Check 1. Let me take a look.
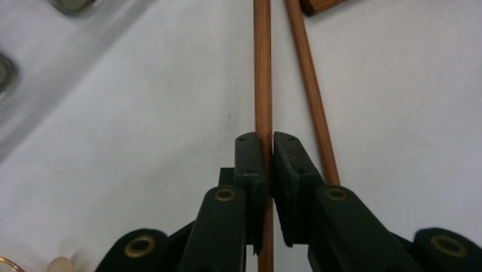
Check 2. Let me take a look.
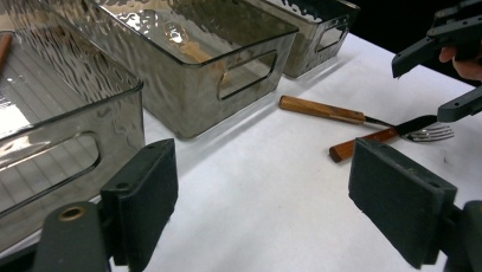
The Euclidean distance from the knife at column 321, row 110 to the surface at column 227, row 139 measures 116 mm.
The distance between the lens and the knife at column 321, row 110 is 287 mm.
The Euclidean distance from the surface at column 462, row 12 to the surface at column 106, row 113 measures 311 mm.
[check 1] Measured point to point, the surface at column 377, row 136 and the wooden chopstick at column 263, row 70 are 77 mm apart.
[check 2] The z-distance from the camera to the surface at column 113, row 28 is 217 mm.
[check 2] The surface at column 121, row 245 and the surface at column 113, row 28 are 205 mm apart.
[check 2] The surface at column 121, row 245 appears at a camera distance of 69 mm.
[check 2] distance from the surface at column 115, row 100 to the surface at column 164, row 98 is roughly 76 mm
